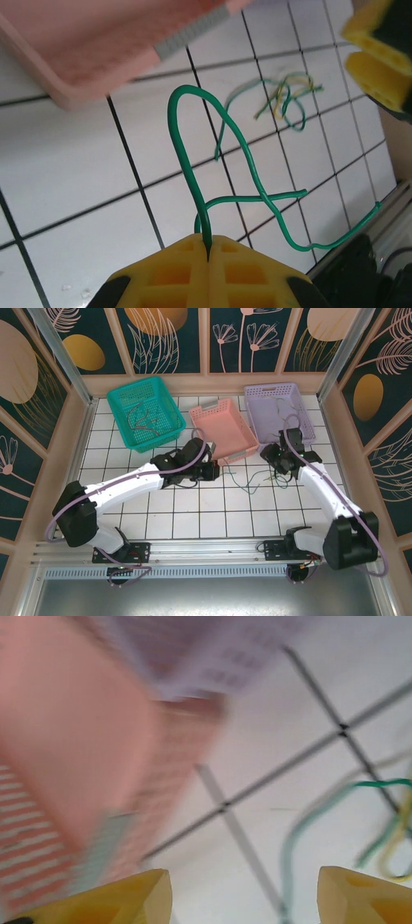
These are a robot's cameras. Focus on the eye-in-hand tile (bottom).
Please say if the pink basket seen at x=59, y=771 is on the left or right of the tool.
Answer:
left
